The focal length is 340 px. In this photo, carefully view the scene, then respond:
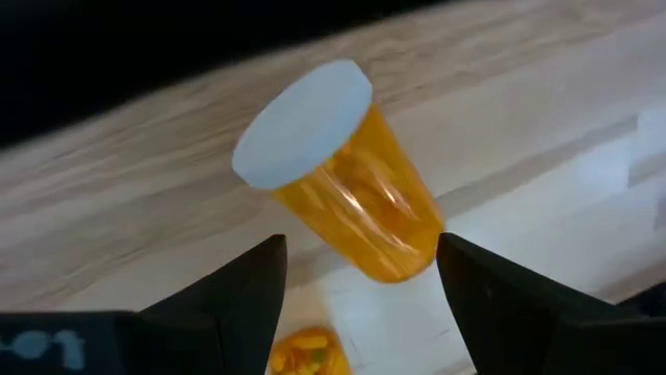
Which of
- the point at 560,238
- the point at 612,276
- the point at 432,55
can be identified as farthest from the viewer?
the point at 612,276

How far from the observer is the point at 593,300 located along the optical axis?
0.064 meters

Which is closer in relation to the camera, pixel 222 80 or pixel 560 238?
pixel 222 80

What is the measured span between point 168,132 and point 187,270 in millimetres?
58

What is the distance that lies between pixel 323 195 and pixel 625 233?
223 mm

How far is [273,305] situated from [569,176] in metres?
0.179

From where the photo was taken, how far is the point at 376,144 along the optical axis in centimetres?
13.2

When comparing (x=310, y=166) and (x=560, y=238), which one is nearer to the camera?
(x=310, y=166)

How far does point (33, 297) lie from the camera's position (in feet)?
0.411

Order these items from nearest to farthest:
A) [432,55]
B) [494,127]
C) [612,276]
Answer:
1. [432,55]
2. [494,127]
3. [612,276]

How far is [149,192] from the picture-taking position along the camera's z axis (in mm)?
122

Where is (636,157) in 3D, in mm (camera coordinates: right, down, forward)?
(176, -19, 195)

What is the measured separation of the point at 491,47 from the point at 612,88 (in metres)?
0.080

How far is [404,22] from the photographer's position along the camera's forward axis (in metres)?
0.124

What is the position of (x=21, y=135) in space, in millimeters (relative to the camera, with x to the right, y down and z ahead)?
(-98, -17, 104)

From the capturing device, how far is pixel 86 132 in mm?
109

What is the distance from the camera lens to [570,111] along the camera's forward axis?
166 millimetres

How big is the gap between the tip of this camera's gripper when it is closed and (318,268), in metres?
0.055

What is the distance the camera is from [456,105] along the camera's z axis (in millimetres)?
145

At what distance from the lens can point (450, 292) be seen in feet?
0.319

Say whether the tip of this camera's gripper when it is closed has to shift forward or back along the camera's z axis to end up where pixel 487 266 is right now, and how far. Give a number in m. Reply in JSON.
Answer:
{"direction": "back", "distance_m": 0.030}

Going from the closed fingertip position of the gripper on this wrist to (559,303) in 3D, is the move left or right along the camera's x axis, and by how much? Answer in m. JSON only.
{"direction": "right", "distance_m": 0.032}

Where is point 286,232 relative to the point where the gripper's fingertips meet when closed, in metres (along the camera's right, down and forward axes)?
(-0.031, -0.001, 0.037)

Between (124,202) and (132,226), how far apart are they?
0.033 feet

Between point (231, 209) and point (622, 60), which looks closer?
point (231, 209)

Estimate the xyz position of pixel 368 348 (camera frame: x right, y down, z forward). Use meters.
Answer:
(0.019, 0.091, 0.194)
